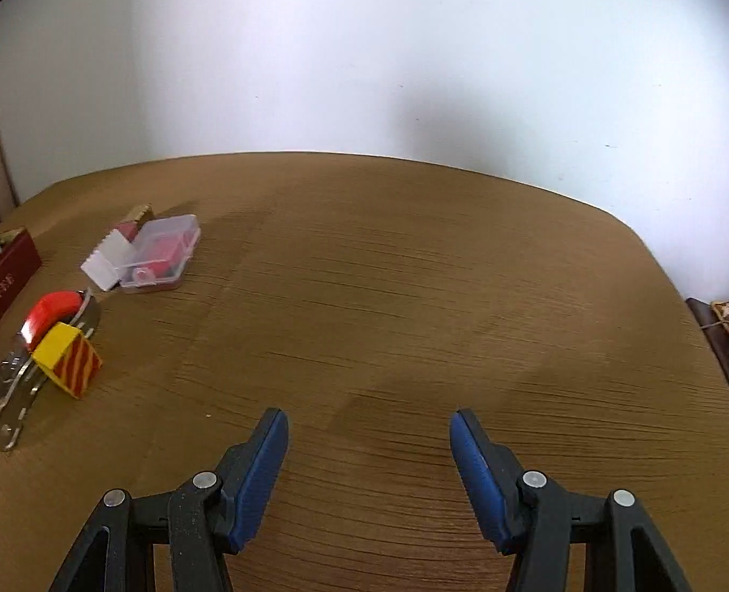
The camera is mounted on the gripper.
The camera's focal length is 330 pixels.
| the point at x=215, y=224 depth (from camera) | 0.28 metres |
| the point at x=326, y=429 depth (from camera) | 0.14 metres |
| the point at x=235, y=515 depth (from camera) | 0.06 metres |
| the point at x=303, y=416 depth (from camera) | 0.14 metres |
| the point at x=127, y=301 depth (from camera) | 0.20 metres |
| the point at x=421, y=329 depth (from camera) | 0.18 metres |
